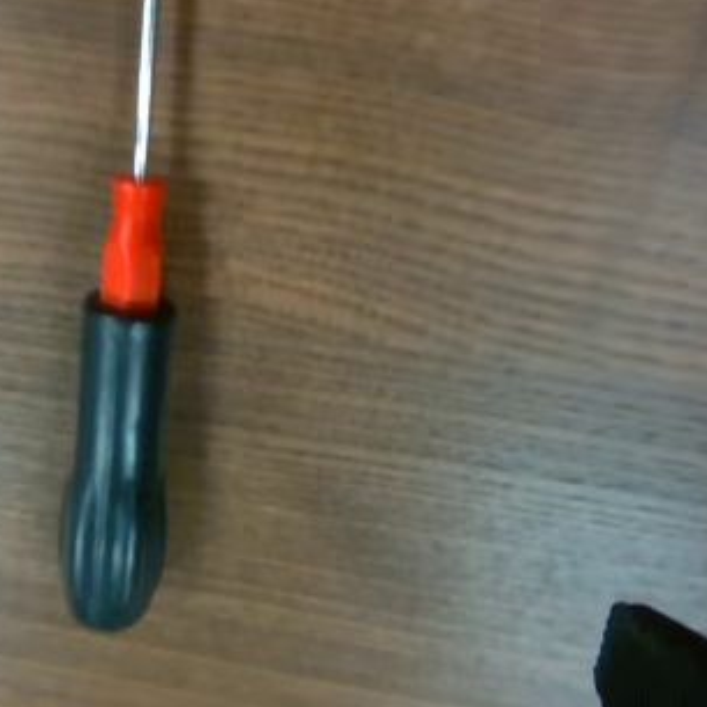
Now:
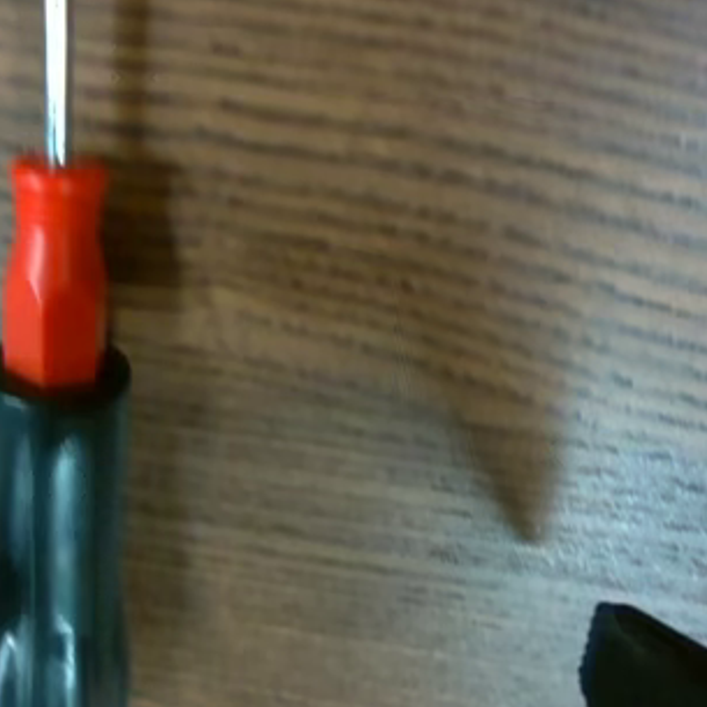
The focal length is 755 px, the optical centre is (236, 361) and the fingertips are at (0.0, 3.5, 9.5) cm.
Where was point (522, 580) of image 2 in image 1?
[435, 465]
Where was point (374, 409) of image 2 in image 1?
[329, 339]
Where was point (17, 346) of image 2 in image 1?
[110, 287]
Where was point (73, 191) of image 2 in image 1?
[148, 193]
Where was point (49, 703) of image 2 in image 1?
[117, 533]
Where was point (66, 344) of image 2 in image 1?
[141, 284]
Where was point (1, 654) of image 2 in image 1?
[85, 498]
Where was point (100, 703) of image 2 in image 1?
[149, 544]
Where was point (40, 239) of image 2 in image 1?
[128, 222]
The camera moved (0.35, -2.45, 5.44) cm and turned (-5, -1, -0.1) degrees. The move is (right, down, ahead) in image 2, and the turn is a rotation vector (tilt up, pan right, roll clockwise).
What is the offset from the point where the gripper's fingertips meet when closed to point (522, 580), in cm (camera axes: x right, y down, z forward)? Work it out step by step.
In image 1: (435, 465)
Lens distortion: small
With the camera's turn undone = (435, 465) rotated by (5, 1, 0.1) degrees = (447, 399)
Disparity in y = 399 - 580 = -181 px
Pixels from centre = 399 - 361 = 38 px
Depth = (focal length · move down - pixels from centre · move ahead) / disparity = (755 · (-2.45) - 38 · 5.44) / (-181) = (-1849.75 - 206.72) / (-181) = -2056.47 / (-181) = 11.4 cm
Right of the camera = (x - centre x) · depth / focal length = (522 - 236) · 11.4 / 755 = 4.3 cm
Down from the camera = (y - centre y) · depth / focal length = (580 - 361) · 11.4 / 755 = 3.3 cm
From the fingertips = (right, down, depth) - fingertips = (4.3, 3.3, 11.4) - (0.0, 3.5, 9.5) = (4.3, -0.2, 1.9) cm
If I closed now, would that point be between the fingertips? no
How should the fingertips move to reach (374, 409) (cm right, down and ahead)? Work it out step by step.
In image 1: (329, 339)
Lens distortion: small
With the camera's turn undone = (329, 339) rotated by (5, 1, 0.1) degrees = (343, 273)
Disparity in y = 273 - 409 = -136 px
Pixels from centre = 273 - 361 = -88 px
Depth = (focal length · move down - pixels from centre · move ahead) / disparity = (755 · (-2.45) - (-88) · 5.44) / (-136) = (-1849.75 - (-478.72)) / (-136) = -1371.03 / (-136) = 10.1 cm
Right of the camera = (x - centre x) · depth / focal length = (374 - 236) · 10.1 / 755 = 1.8 cm
Down from the camera = (y - centre y) · depth / focal length = (409 - 361) · 10.1 / 755 = 0.6 cm
From the fingertips = (right, down, depth) - fingertips = (1.8, 0.6, 10.1) - (0.0, 3.5, 9.5) = (1.8, -2.9, 0.6) cm
If I closed now, would that point be between the fingertips? no
